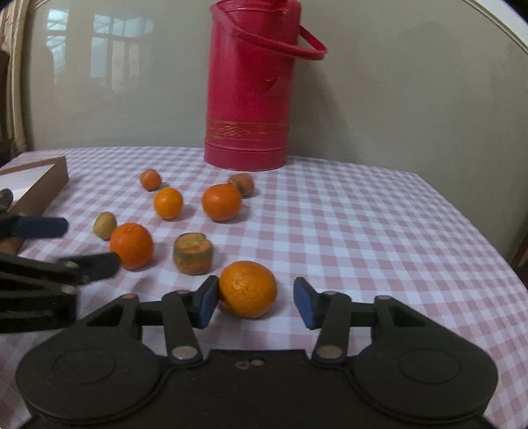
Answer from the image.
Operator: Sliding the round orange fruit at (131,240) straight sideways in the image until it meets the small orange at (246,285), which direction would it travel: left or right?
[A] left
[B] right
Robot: [B]
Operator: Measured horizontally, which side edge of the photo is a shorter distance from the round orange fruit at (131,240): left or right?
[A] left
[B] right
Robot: [A]
